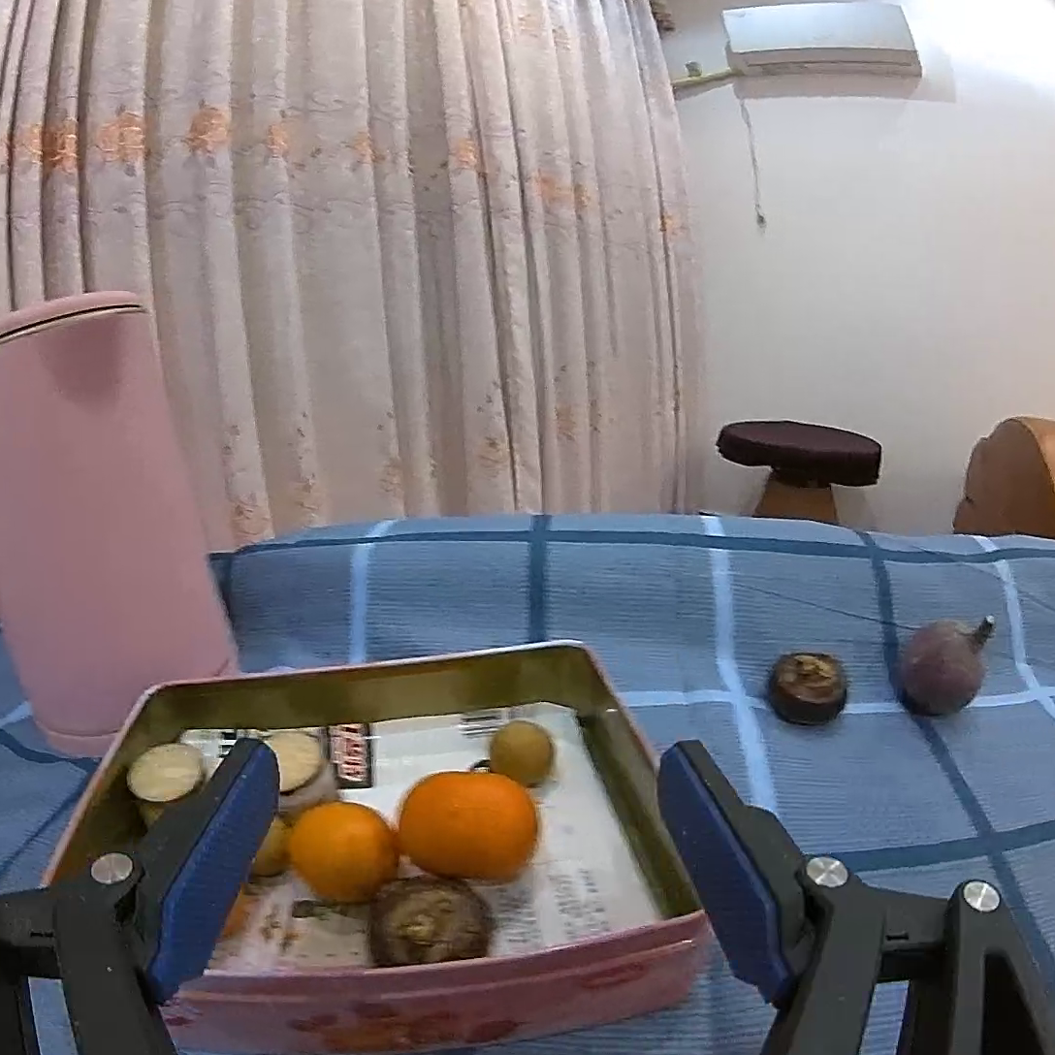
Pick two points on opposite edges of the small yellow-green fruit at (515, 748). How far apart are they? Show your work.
True size ≈ 2.7 cm
Edge pixels: (492, 738), (553, 764)
Size in pixels = sqrt((553 - 492)^2 + (764 - 738)^2) = 66 px
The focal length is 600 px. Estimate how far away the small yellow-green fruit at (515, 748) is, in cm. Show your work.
Distance from the camera = focal length * true size / size in pixels = 600 * 2.7 / 66 = 24.5 cm
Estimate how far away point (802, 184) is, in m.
1.70
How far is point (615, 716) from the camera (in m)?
0.22
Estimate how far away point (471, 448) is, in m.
1.36
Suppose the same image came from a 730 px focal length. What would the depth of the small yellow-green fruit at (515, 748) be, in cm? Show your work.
Distance from the camera = focal length * true size / size in pixels = 730 * 2.7 / 66 = 29.9 cm
